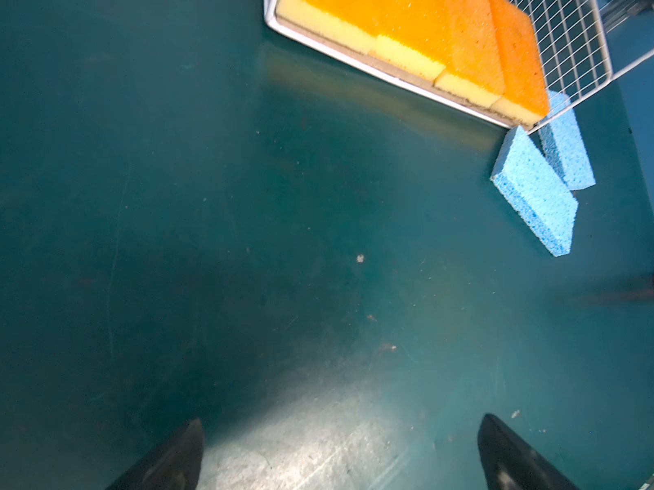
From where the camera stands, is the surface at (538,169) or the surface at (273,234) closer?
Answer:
the surface at (273,234)
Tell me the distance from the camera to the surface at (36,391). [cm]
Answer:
11.2cm
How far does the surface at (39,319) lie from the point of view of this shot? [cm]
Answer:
11.8cm
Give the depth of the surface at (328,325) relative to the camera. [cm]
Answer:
16.6cm
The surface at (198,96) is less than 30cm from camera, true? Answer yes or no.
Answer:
yes
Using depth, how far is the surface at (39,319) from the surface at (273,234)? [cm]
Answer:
10.5cm
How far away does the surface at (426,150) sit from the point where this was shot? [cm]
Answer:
24.0cm
